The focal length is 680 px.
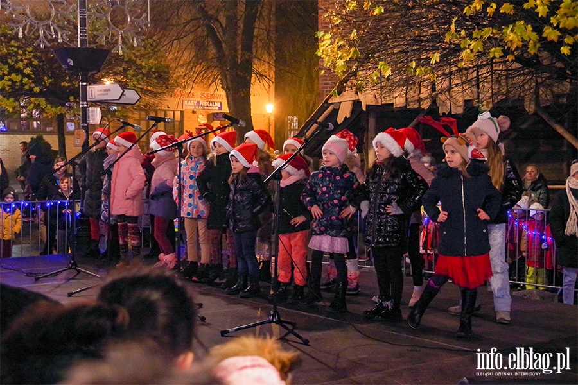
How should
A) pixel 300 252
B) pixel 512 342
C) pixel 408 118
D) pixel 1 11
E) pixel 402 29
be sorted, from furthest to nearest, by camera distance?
1. pixel 1 11
2. pixel 408 118
3. pixel 402 29
4. pixel 300 252
5. pixel 512 342

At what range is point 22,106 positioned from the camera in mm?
24562

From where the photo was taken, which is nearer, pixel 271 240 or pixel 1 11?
pixel 271 240

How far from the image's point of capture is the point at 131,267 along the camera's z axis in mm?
2143

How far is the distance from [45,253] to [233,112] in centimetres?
938

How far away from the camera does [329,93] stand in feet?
52.4

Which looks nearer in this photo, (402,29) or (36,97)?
(402,29)

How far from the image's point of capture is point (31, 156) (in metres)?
16.1

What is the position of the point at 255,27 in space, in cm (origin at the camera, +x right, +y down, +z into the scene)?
(-115, -573, 2361)

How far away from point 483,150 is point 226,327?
3.19m

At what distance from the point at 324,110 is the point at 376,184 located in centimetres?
843

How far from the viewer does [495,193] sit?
6562mm

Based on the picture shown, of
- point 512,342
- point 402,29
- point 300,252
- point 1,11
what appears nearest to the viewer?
point 512,342

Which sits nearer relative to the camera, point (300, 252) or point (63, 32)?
point (300, 252)

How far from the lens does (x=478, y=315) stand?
7516mm

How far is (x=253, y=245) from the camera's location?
8.38m

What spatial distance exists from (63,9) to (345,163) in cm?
700

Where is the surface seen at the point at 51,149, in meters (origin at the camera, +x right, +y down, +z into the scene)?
(-6.45, -1.18, 18.48)

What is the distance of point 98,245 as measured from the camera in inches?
458

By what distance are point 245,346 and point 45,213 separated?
9.98 metres

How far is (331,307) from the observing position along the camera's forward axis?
298 inches

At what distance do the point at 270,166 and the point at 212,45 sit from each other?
50.2 feet

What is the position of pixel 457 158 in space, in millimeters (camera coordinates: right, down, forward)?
(1632, -333, 6598)
